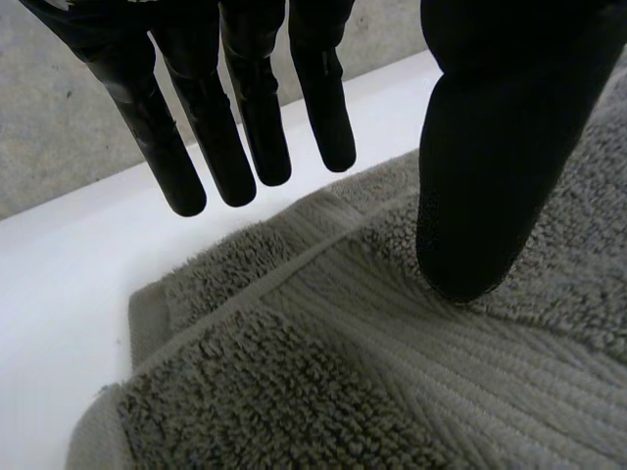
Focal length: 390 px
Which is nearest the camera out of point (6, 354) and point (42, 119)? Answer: point (6, 354)
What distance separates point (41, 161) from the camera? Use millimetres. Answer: 437 millimeters
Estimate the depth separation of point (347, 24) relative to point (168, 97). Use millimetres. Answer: 98 millimeters
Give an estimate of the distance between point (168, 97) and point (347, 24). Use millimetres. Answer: 294 millimeters
